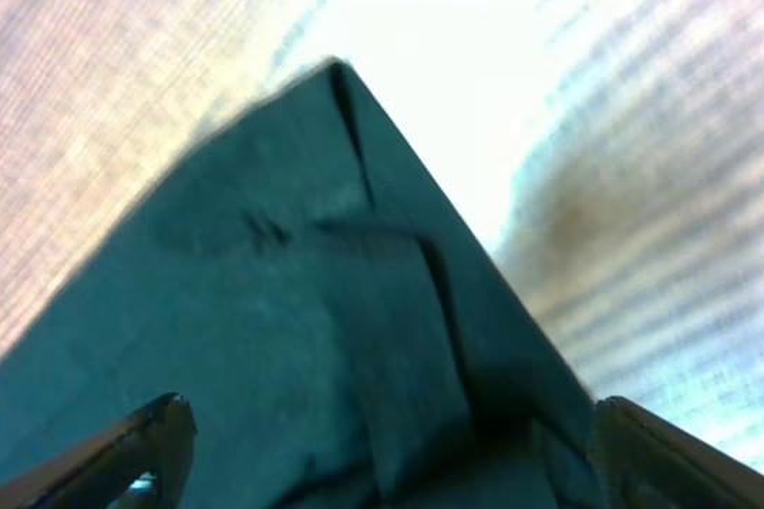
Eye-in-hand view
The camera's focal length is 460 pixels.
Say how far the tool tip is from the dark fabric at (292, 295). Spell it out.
Eight centimetres

